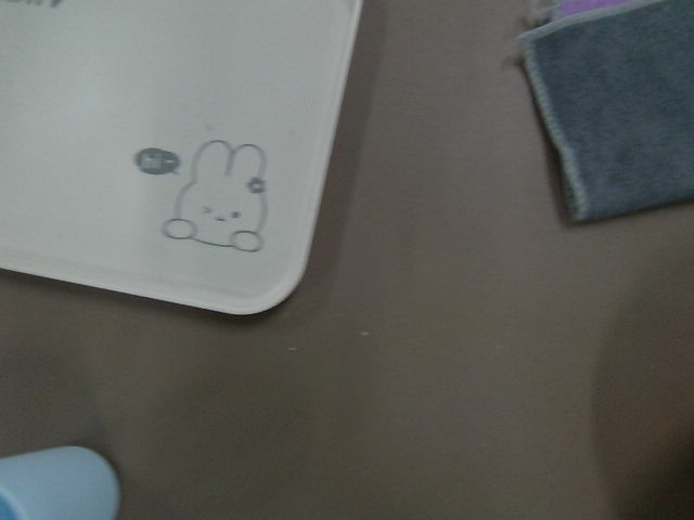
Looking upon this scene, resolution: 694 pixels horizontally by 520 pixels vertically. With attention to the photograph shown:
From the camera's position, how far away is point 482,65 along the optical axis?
295 millimetres

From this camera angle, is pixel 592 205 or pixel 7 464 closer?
pixel 7 464

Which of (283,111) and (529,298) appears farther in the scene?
(283,111)

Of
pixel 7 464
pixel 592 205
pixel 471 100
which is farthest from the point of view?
pixel 471 100

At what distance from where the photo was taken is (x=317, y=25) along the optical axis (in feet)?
0.998

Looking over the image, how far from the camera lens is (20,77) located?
0.314 meters

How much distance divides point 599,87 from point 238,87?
20.8 cm

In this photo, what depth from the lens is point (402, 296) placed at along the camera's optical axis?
11.19 inches

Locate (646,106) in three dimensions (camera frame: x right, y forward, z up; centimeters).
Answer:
(16.5, 27.6, 8.4)

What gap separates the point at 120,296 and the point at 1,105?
14.6cm

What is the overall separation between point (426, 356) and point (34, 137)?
273 mm

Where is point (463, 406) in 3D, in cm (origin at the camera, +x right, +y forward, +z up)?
(6.3, 27.5, -8.2)

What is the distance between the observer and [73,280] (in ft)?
0.945

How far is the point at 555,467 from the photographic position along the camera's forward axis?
0.269 meters

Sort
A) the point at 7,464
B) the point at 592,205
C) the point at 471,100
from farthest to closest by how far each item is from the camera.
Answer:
the point at 471,100
the point at 592,205
the point at 7,464

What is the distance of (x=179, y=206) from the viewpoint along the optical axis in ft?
0.976

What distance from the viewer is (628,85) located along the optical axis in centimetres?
27.9

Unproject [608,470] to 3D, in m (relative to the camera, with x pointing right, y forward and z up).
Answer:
(0.139, 0.267, -0.113)

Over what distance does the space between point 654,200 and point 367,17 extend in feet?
0.639

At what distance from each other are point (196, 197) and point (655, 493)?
11.84 inches

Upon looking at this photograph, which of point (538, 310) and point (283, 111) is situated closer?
point (538, 310)

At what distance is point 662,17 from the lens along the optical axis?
28.1 cm

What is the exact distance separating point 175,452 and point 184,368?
4.7 centimetres
